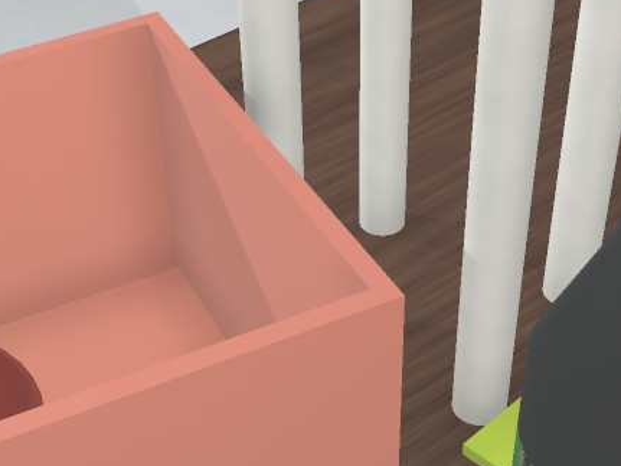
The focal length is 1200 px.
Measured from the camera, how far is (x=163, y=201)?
700mm

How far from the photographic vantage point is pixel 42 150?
2.108 ft

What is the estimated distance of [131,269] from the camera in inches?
28.25

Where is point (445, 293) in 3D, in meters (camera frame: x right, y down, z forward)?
(0.080, 0.036, 0.712)

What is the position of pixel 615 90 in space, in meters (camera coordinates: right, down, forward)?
(0.151, -0.071, 0.611)

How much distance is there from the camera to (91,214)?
0.681 m

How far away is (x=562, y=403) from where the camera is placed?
0.386m

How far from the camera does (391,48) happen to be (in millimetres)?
674

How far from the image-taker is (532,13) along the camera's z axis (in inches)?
18.99

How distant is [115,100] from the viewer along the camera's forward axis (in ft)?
2.122

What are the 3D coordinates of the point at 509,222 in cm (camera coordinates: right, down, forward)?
(8.9, -0.4, 54.7)

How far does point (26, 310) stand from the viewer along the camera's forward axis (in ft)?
2.290
